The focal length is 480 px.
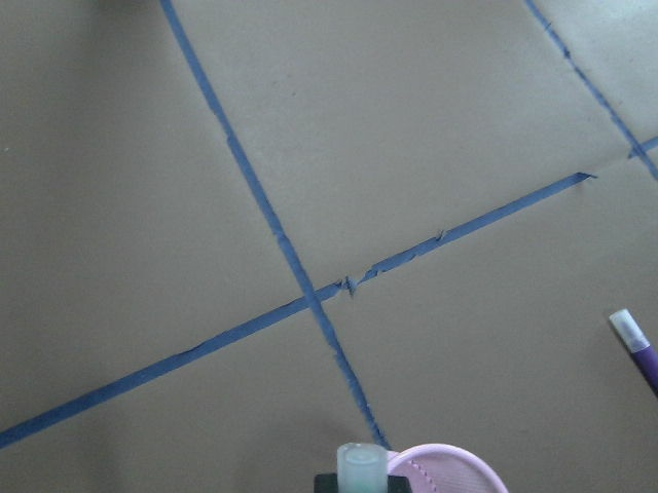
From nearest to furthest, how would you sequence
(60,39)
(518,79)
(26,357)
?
(26,357) → (60,39) → (518,79)

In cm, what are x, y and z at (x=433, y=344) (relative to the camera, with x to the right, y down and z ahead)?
(8.4, 7.7, 38.8)

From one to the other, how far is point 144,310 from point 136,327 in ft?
0.043

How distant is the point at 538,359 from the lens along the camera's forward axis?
15.73 inches

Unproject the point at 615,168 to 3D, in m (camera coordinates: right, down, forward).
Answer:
(0.298, -0.084, 0.498)

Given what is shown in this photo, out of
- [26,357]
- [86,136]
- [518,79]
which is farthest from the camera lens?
[518,79]

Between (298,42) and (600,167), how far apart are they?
13.24 inches

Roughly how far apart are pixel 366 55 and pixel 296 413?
355mm

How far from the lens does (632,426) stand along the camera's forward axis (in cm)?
39.2

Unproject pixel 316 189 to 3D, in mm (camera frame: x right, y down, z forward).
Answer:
(-12, -53, 422)

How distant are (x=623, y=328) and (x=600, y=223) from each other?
0.107m

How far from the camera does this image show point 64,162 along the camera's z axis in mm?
388

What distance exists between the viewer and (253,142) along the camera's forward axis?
1.406 ft

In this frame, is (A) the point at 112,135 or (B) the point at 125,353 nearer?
(B) the point at 125,353

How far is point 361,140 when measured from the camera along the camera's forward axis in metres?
0.451

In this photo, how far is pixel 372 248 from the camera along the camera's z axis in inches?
16.17

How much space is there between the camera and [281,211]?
1.339 ft

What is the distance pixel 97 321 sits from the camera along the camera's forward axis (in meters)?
0.347

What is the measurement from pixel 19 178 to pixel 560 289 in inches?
18.35

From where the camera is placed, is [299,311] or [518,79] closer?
[299,311]

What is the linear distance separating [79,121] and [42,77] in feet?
0.185

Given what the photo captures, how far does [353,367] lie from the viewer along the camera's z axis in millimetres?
369
